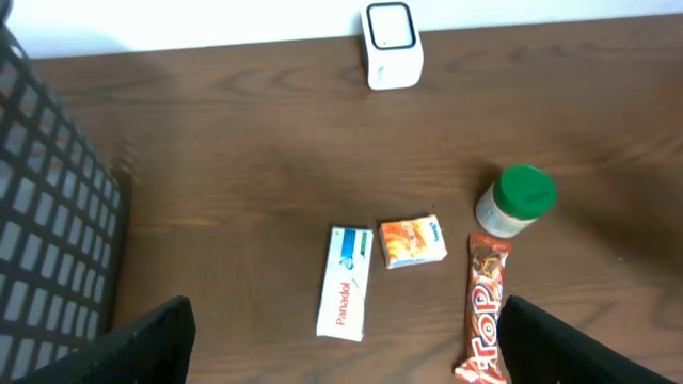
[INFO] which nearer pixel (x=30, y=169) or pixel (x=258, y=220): Pixel (x=30, y=169)
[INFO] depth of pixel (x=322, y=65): 23.3 inches
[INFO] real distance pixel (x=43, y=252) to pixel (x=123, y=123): 12.1 inches
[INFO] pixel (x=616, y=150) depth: 21.0 inches
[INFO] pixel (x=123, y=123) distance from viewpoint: 20.5 inches
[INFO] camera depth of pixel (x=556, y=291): 16.8 inches
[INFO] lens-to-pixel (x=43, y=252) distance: 10.7 inches
